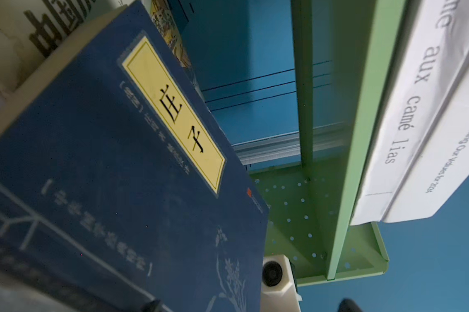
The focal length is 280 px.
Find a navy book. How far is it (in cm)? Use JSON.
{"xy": [97, 199], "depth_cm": 9.7}
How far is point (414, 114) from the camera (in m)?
0.127
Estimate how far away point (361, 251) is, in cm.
42.5
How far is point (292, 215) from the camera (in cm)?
48.0
